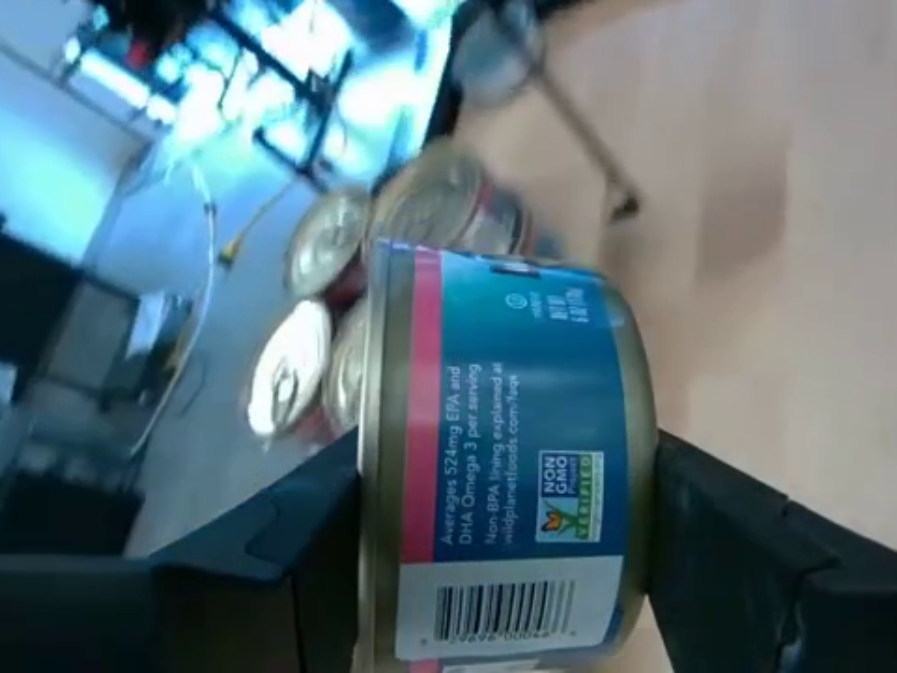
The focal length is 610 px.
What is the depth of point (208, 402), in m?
2.461
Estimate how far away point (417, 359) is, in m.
0.084
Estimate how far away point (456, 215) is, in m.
0.303
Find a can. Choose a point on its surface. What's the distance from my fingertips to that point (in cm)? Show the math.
Where the fingertips would meet: at (506, 448), depth ~ 11.0 cm
Can: at (509, 438), depth ~ 8.2 cm
Ahead = object depth - fingertip depth = 8.2 - 11.0 = -2.8 cm
Right of the fingertips ~ -0.2 cm
Down from the fingertips ~ -0.6 cm
Straight-line distance = sqrt(ahead**2 + right**2 + down**2) = sqrt((-2.8)**2 + (-0.2)**2 + (-0.6)**2) = 2.9 cm
